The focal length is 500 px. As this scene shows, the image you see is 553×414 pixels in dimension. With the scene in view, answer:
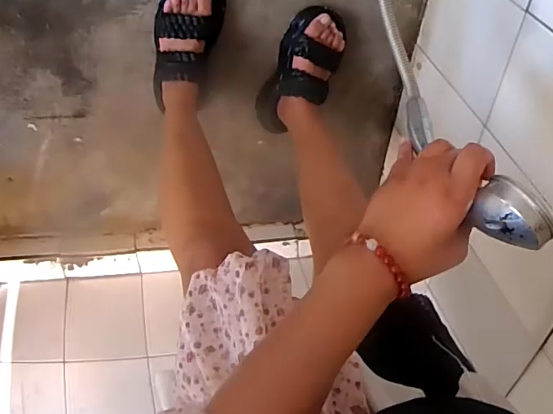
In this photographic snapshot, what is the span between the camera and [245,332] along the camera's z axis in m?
0.479

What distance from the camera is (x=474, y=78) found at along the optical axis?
2.453ft

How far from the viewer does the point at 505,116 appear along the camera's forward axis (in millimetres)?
670

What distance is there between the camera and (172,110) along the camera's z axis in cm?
79.0

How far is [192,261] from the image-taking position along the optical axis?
0.649 metres

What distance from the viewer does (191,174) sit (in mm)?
703

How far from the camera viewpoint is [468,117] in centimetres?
77.7

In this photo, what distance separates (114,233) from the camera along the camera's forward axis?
1181 mm

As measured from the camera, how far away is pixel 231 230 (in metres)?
0.688
